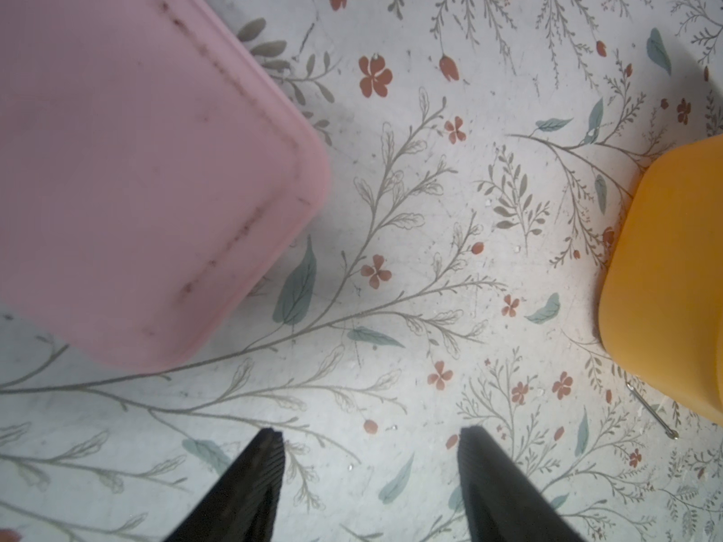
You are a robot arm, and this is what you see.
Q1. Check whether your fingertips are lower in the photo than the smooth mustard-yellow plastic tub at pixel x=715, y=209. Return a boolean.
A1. true

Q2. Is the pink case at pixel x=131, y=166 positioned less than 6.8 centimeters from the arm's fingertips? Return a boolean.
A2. false

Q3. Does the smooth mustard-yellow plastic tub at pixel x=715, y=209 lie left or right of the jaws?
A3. right

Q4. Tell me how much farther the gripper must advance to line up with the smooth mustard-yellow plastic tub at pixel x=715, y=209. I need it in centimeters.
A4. 8.2

